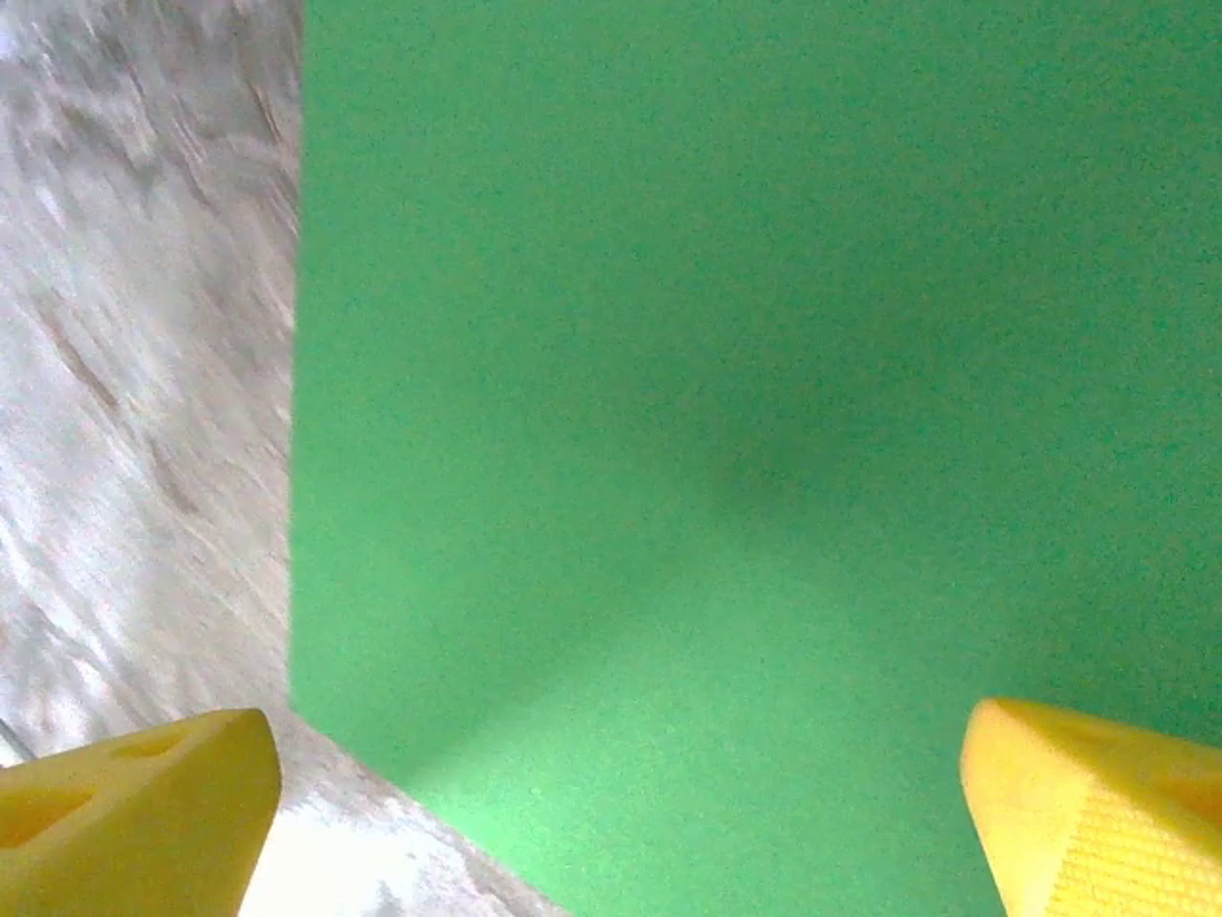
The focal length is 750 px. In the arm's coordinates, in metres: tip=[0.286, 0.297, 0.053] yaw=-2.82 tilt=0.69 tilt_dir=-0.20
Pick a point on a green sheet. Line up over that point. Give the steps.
Green sheet: pixel (757, 421)
Spot straight below the gripper: (752, 649)
Error right in the image ≈ 0.001 m
Error up in the image ≈ 0.038 m
Image right, in the arm's axes = (cos(yaw), sin(yaw)) = (cos(-2.82), sin(-2.82)) = (-0.949, -0.316)
Image up, in the arm's axes = (-sin(yaw), cos(yaw)) = (0.316, -0.949)
Move = error right × image right + error up × image up = 0.001 × (-0.949, -0.316) + 0.038 × (0.316, -0.949) = (0.011, -0.036) m
New position = tip + move = (0.286, 0.297) + (0.011, -0.036) = (0.297, 0.261) m
Length of the move = √(0.011² + (-0.036)²) = 0.038 m
Already lined up (within 0.02 m)? 0.038 ≥ 0.02, so no
